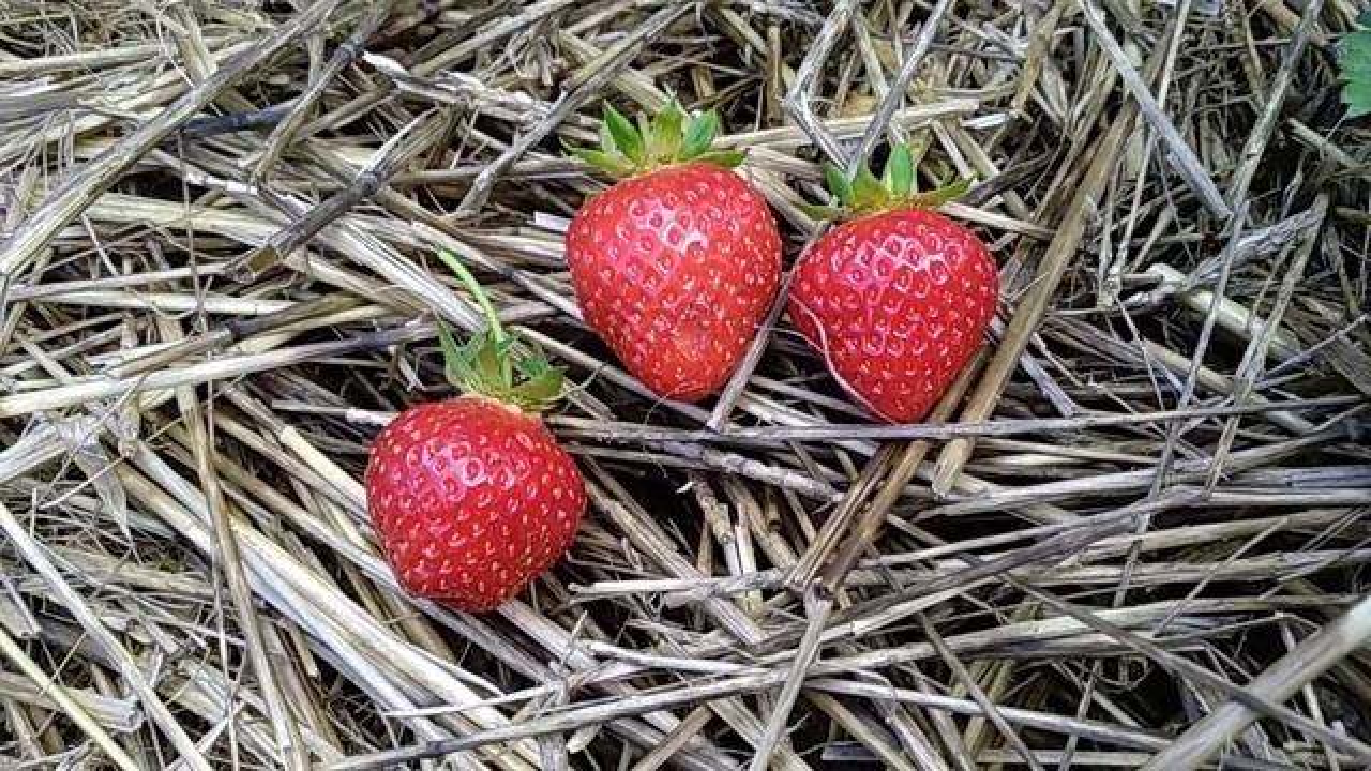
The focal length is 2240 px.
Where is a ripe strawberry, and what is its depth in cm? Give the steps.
Pixel: (474, 478)
Edge pixels: (457, 607), (474, 281)
Size in pixels = √((474 - 457)² + (607 - 281)²) = 326 px
Real size ≈ 4.9 cm
Depth = focal length · real size / size in pixels = 2240 · 4.9 / 326 = 33.7 cm
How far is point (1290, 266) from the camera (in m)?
0.360
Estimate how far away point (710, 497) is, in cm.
35.3
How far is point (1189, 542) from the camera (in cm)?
34.2
